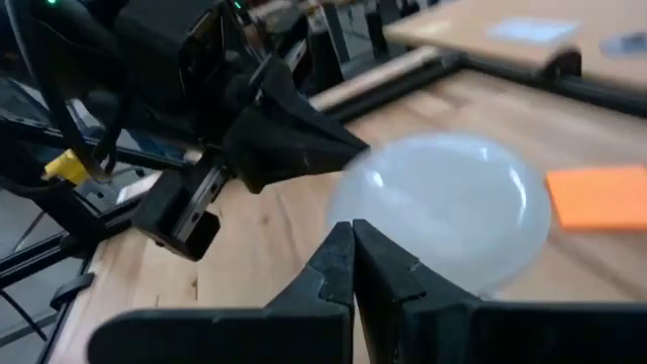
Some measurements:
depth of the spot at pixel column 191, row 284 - 15.4 inches
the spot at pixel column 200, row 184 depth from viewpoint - 7.4 inches
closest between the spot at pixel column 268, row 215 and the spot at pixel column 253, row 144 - the spot at pixel column 253, row 144
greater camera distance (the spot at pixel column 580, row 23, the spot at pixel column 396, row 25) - the spot at pixel column 396, row 25
